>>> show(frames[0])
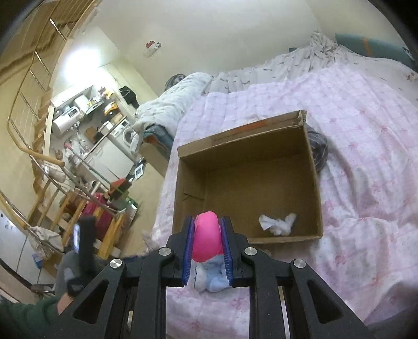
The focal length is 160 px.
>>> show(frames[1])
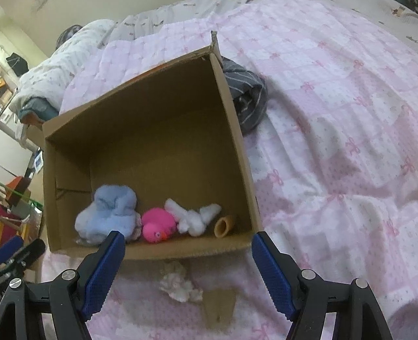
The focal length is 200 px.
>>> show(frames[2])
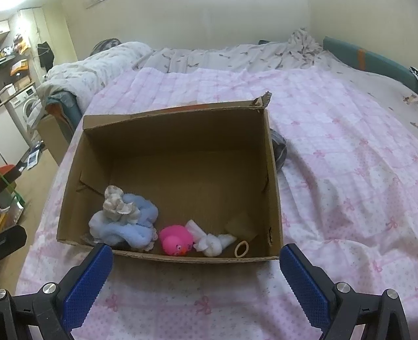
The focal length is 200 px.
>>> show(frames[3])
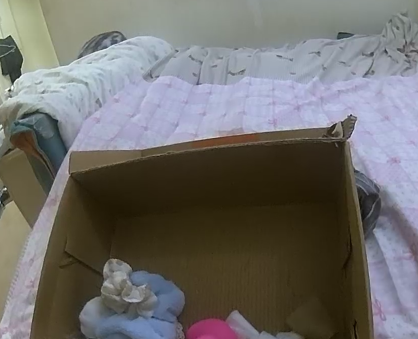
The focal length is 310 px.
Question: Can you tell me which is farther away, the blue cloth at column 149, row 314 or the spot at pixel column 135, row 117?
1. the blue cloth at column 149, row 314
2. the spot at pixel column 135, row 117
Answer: 2.

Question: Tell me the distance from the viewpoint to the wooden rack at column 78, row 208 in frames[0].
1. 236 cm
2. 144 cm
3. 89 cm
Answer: 2.

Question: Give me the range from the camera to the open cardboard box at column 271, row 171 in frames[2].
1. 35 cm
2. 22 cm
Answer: 2.

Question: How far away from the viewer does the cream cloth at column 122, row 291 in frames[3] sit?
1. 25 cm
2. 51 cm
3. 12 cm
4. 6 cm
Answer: 1.

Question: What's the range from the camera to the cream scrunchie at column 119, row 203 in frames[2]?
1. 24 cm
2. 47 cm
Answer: 1.

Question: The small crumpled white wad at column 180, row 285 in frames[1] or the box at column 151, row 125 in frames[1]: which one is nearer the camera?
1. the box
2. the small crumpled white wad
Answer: 2.

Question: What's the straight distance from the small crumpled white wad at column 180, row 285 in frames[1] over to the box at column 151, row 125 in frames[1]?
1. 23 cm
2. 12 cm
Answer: 1.

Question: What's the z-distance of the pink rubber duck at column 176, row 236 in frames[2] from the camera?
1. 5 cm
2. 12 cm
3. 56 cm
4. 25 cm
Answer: 4.

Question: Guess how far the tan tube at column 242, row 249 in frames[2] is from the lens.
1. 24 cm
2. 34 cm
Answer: 1.

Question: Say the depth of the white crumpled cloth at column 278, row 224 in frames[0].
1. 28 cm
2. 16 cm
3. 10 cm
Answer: 1.

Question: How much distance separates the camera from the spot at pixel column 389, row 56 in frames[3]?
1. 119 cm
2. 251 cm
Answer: 1.

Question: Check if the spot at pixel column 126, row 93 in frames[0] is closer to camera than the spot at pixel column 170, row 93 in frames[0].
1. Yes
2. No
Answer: 2.

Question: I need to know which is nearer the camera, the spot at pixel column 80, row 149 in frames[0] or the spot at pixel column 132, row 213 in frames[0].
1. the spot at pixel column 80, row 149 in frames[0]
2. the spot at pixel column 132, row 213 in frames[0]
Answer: 2.

